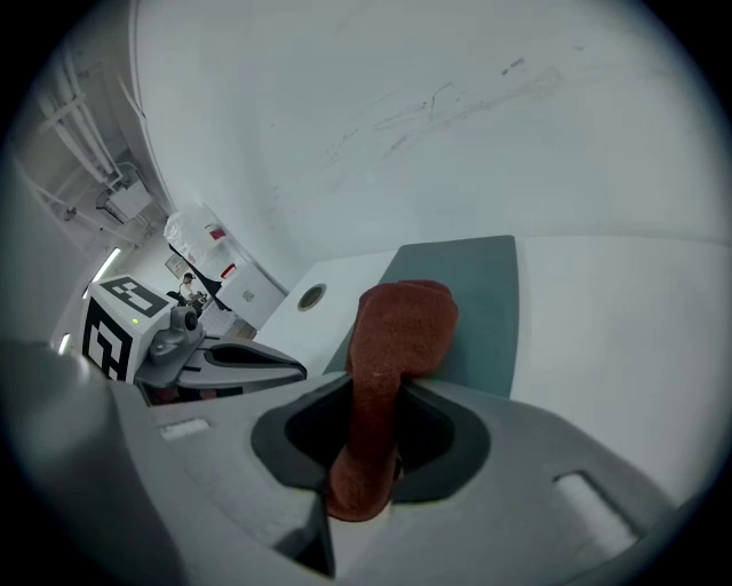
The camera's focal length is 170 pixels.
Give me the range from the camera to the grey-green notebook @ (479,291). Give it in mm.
137 mm.
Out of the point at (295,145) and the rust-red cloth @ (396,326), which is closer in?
The rust-red cloth @ (396,326).
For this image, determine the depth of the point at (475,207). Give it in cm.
18 cm.
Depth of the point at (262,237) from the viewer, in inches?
23 in.
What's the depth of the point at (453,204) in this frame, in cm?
19 cm.
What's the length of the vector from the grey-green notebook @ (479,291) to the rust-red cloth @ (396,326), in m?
0.09 m.
